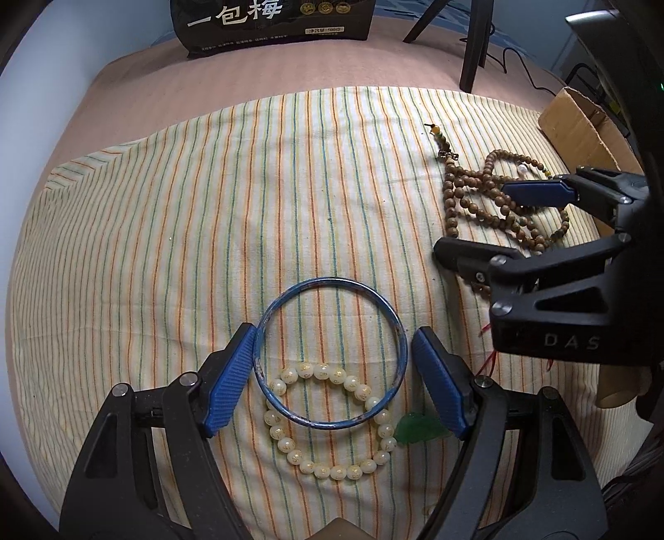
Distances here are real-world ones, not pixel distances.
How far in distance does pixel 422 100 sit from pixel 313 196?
138 millimetres

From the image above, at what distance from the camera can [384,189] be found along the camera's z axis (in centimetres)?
14.3

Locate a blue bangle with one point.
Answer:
(330, 353)

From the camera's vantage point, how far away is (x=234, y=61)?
20.0cm

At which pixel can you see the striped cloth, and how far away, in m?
(174,232), 0.128 m

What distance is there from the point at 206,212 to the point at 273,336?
8.0cm

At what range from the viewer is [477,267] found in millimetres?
104

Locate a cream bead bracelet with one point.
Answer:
(327, 420)

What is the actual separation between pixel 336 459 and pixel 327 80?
26.8 cm

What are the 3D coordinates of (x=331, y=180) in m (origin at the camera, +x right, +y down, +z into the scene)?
(-0.001, -0.048, 0.144)

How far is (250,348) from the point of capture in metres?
0.10

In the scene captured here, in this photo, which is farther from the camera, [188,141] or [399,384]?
[188,141]

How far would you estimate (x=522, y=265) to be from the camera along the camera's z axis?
0.08 meters

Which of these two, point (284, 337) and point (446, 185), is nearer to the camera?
point (284, 337)

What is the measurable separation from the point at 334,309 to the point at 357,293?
1.3 cm

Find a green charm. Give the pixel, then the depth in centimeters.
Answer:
[421, 428], 10.0 centimeters

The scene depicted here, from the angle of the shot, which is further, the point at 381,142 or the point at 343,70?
the point at 343,70

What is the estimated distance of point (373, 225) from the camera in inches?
5.32

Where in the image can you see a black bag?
[273, 20]

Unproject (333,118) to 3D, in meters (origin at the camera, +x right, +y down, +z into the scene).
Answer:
(0.001, -0.102, 0.161)

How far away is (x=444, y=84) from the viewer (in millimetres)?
199

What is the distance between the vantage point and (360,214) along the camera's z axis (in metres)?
0.14
